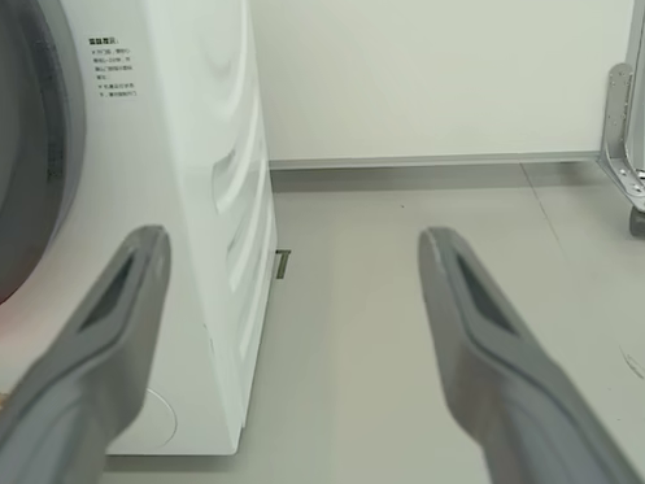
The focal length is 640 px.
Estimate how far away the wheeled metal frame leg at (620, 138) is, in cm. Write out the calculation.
Real size ≈ 24.9 cm
Edges: (608, 84), (644, 237)
Size in pixels = sqrt((644 - 608)^2 + (237 - 84)^2) = 157 px
Depth = focal length * real size / size in pixels = 640 * 24.9 / 157 = 101.5 cm
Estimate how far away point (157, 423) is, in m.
0.61
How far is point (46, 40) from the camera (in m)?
0.41
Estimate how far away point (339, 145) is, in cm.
113.2
